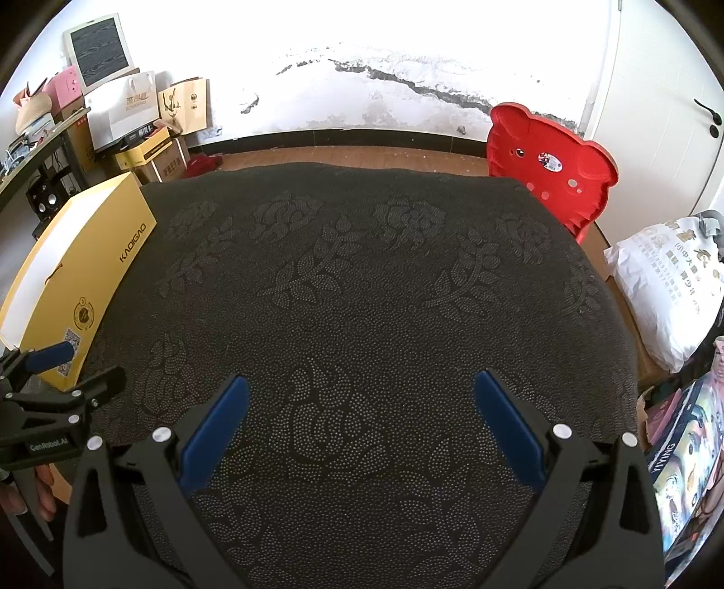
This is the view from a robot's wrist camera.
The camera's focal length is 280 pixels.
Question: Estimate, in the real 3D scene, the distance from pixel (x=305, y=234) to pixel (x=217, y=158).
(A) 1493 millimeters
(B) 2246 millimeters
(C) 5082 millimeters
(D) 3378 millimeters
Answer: A

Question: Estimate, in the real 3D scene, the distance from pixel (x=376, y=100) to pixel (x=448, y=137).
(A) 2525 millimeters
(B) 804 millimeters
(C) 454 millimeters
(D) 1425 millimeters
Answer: C

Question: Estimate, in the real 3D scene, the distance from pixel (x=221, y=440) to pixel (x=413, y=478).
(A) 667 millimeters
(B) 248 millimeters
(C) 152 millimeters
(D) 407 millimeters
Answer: C

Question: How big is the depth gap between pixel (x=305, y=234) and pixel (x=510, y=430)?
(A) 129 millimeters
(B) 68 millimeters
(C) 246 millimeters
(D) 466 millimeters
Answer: C

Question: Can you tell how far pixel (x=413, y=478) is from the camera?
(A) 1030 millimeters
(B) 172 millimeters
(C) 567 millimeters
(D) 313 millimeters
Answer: B

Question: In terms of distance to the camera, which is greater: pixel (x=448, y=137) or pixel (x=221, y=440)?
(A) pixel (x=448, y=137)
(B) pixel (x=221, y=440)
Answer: A

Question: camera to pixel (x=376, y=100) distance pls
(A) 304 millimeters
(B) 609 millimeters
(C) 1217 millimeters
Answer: C

